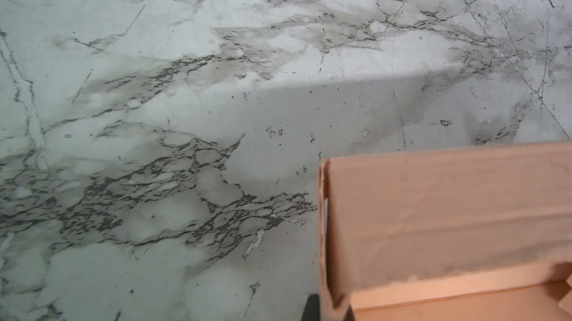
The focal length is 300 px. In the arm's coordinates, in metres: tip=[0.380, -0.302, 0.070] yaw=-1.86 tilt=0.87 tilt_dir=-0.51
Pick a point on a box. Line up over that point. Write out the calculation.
Box: at (458, 233)
Going straight down, the gripper lands at: (288, 296)
Offset right in the picture ~ 0.026 m
Offset up in the picture ~ 0.020 m
Picture right, in the arm's axes = (cos(yaw), sin(yaw)) = (cos(-1.86), sin(-1.86)) = (-0.285, -0.958)
Picture up, in the arm's axes = (-sin(yaw), cos(yaw)) = (0.958, -0.285)
Move = offset right * picture right + offset up * picture up = 0.026 * (-0.285, -0.958) + 0.020 * (0.958, -0.285) = (0.012, -0.031) m
New position = tip + move = (0.380, -0.302) + (0.012, -0.031) = (0.392, -0.333) m
Distance to move = sqrt(0.012**2 + (-0.031)**2) = 0.033 m
Lined up already (within 0.02 m)? 0.033 >= 0.02, so no
